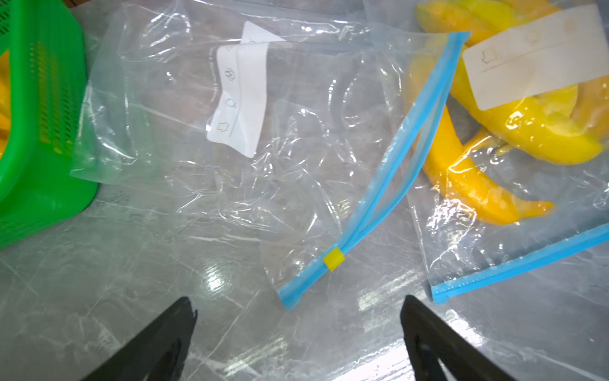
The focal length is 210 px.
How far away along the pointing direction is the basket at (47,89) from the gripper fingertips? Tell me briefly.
Estimated 17 centimeters.
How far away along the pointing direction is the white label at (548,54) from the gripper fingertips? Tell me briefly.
Estimated 12 centimeters.
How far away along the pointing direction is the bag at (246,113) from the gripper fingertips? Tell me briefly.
Estimated 17 centimeters.
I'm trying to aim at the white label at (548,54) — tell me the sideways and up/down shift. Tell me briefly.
Approximately 19 centimeters to the right and 10 centimeters up.
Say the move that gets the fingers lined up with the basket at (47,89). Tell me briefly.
Shift it 25 centimeters to the left and 7 centimeters up.
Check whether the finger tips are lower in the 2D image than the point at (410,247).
Yes.
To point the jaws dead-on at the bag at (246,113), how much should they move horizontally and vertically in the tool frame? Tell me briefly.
Go 5 centimeters to the left and 5 centimeters up.
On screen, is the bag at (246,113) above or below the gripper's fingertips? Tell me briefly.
In the photo, the bag at (246,113) is above the gripper's fingertips.
